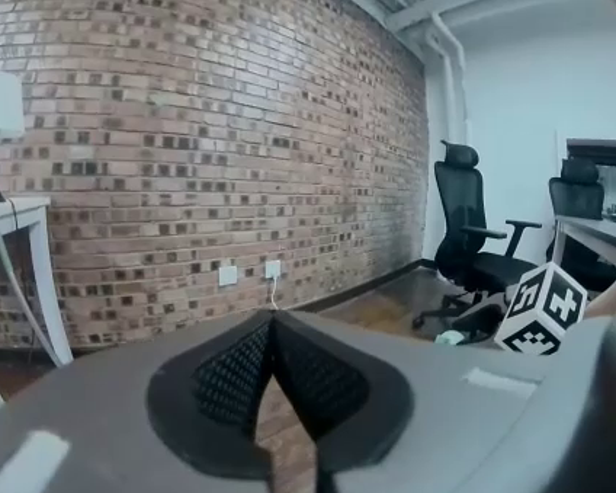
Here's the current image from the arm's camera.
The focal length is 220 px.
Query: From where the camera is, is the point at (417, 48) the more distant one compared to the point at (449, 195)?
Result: Yep.
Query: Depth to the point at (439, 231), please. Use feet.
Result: 7.7
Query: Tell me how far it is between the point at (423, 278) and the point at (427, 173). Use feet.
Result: 3.7
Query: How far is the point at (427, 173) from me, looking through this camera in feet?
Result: 7.4
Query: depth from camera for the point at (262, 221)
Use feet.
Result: 3.5
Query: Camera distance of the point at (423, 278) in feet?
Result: 7.2
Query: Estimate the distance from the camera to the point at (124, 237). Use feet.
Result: 2.3
